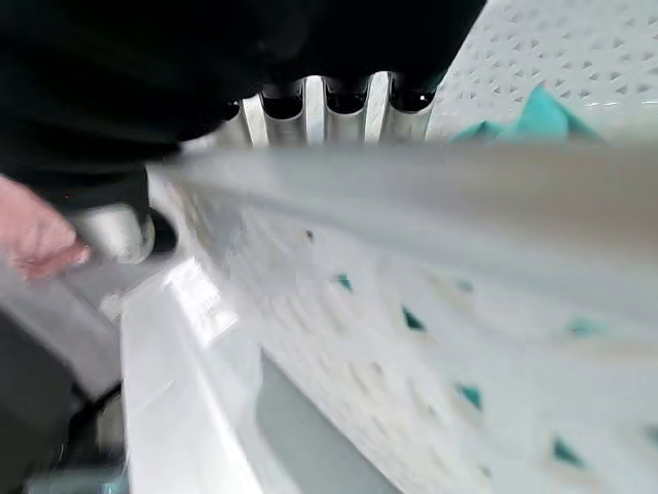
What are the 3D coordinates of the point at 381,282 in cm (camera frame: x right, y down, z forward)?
(1.7, 0.5, 8.1)

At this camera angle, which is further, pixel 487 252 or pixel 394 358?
pixel 394 358

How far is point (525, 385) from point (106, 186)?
0.103 metres

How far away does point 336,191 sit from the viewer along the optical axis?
0.247ft

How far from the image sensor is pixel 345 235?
0.082m

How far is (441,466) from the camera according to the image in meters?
0.133

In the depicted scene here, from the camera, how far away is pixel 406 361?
0.087 m

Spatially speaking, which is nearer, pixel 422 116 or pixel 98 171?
pixel 98 171

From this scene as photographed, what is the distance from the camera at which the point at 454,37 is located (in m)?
0.068

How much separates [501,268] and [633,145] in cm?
3.7

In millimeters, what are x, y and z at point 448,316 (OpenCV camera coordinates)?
(29, 12, 69)

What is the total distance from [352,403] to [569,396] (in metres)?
0.129

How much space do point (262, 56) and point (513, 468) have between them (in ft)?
0.333

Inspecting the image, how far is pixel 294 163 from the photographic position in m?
0.111

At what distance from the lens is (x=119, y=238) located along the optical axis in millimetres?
98

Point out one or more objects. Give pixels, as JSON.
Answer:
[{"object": "teal cloth", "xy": [539, 114]}]

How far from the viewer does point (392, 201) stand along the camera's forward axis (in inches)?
2.80

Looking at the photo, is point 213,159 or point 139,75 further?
point 213,159
